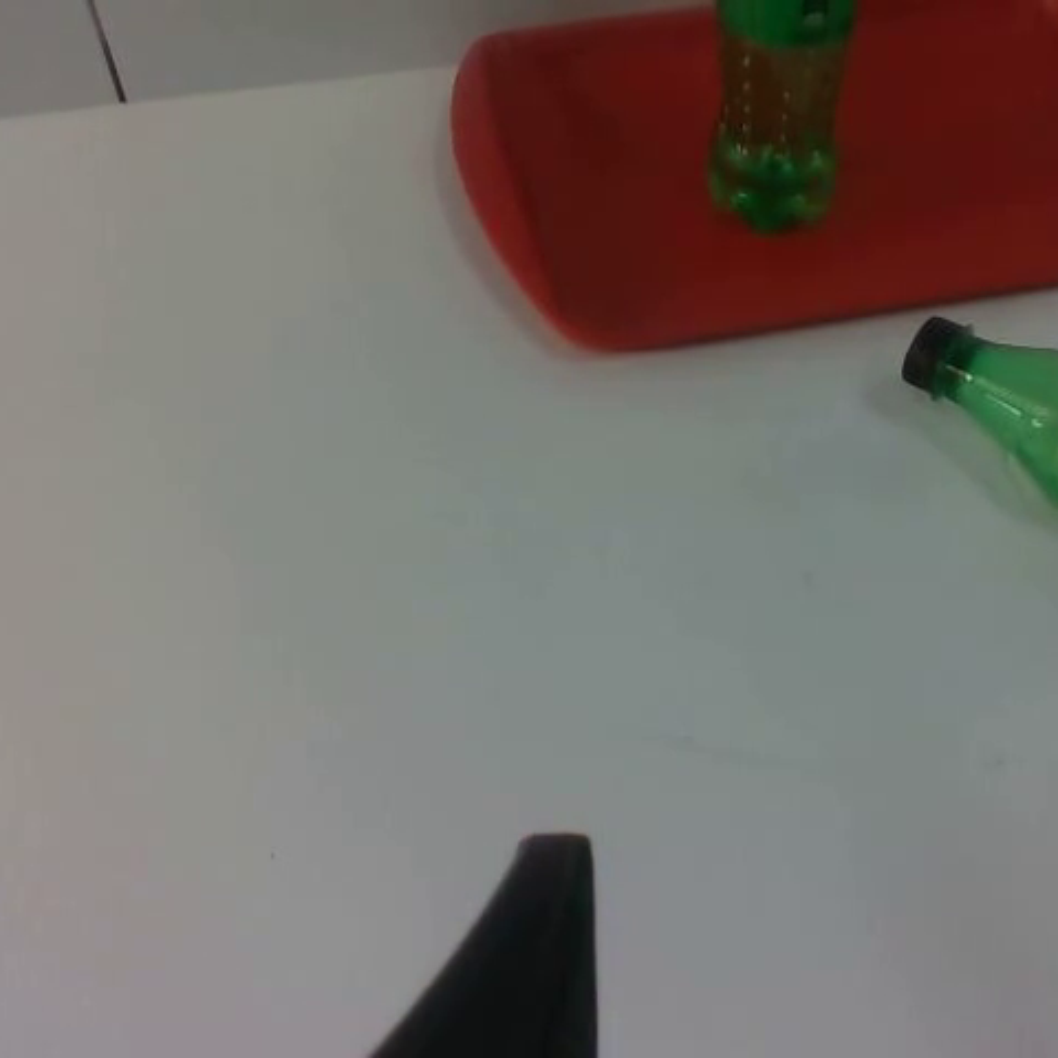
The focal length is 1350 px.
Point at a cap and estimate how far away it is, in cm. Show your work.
Pixel: (929, 351)
Endpoints: (915, 384), (949, 322)
Apparent size = sqrt((949 - 915)^2 + (384 - 322)^2) = 71 px
True size: about 2.8 cm
Depth = focal length * true size / apparent size = 1350 * 2.8 / 71 = 53.2 cm
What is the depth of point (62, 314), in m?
0.60
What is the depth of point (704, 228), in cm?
63.8
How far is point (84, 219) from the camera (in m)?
0.64
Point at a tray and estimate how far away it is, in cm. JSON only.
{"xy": [1032, 142], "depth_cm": 68.5}
